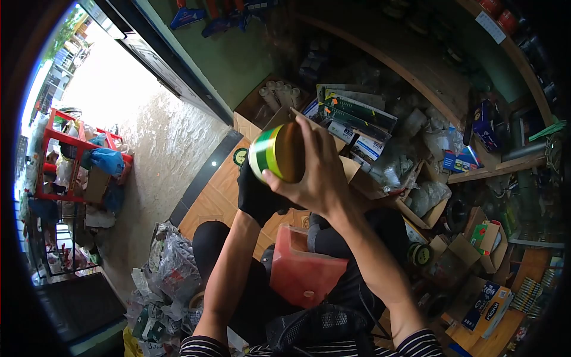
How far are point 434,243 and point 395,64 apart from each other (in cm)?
84.1

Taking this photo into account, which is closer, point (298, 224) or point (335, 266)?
point (335, 266)

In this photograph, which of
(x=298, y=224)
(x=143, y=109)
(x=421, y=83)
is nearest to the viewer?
(x=421, y=83)

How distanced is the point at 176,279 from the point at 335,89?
112.7 cm

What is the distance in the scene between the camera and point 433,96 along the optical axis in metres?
0.41

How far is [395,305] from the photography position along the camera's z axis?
0.842 feet

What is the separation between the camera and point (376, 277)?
0.28 meters

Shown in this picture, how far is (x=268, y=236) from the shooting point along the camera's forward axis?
95.0 centimetres

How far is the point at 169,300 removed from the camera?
0.78 metres

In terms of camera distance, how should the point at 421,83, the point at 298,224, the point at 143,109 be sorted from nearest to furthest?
the point at 421,83
the point at 298,224
the point at 143,109

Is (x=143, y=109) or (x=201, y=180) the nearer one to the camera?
(x=201, y=180)

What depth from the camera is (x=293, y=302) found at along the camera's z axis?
49.4cm

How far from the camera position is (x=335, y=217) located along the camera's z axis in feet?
0.92

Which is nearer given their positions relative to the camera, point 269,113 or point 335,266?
point 335,266

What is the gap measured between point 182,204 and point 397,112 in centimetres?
128.0

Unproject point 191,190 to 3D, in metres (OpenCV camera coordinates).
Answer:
(-0.635, 0.045, 0.990)

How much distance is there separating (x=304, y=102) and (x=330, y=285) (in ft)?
2.53

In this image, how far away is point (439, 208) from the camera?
0.73 meters

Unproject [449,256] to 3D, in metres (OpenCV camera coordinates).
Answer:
(0.831, 0.393, 0.662)

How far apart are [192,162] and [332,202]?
1.07m

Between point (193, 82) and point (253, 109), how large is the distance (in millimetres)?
360

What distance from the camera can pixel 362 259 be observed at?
11.23 inches

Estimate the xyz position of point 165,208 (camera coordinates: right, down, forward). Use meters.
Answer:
(-0.885, 0.171, 1.011)
